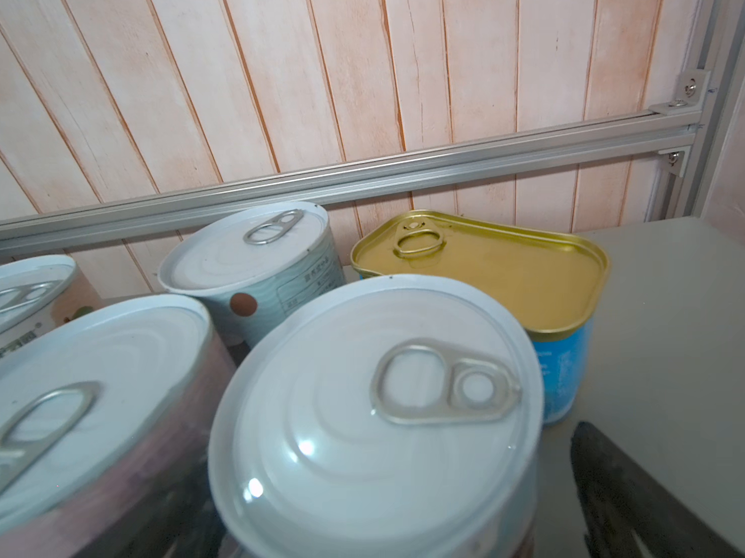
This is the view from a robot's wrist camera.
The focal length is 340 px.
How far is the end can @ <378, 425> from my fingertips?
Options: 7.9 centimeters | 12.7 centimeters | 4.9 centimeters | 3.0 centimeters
3.0 centimeters
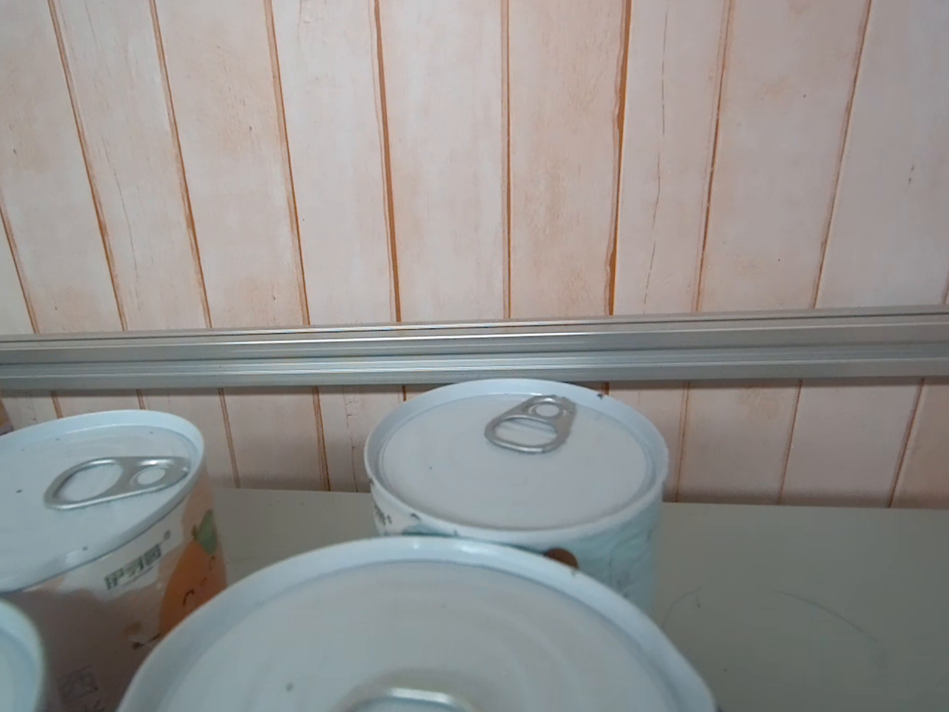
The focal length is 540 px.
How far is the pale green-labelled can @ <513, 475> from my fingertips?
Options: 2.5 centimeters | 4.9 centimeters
4.9 centimeters
